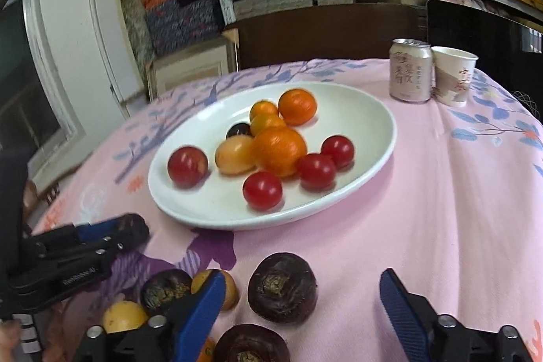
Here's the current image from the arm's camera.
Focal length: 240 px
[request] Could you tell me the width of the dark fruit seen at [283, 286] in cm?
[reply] 4.1
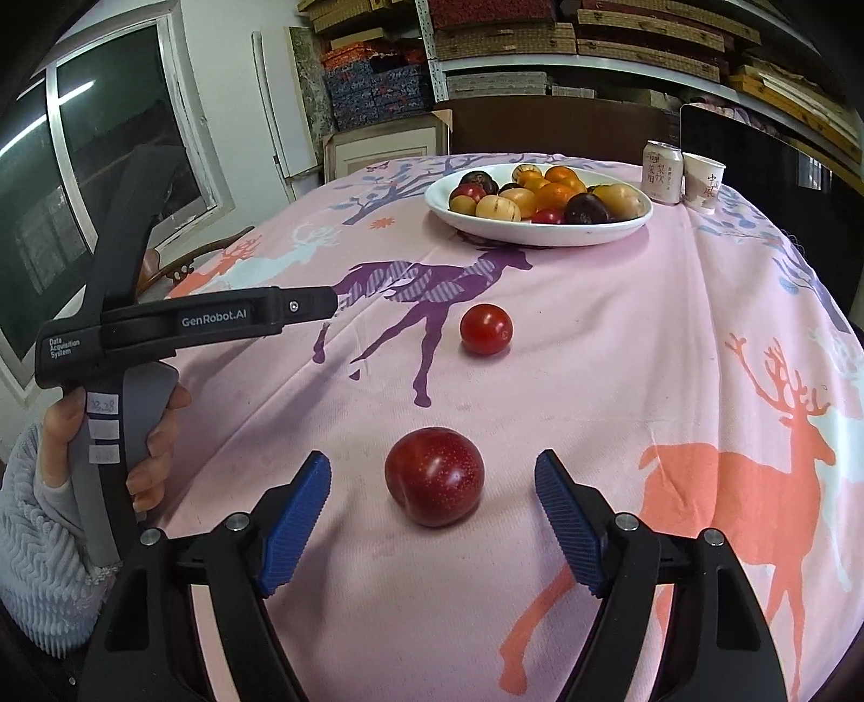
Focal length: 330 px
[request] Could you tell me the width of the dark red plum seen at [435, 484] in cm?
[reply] 3.7
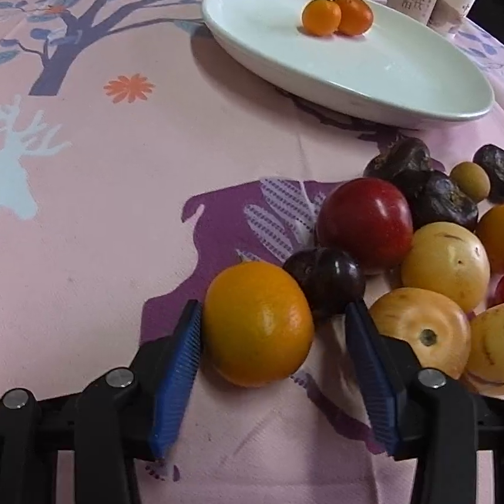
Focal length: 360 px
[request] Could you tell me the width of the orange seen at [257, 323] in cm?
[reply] 3.4
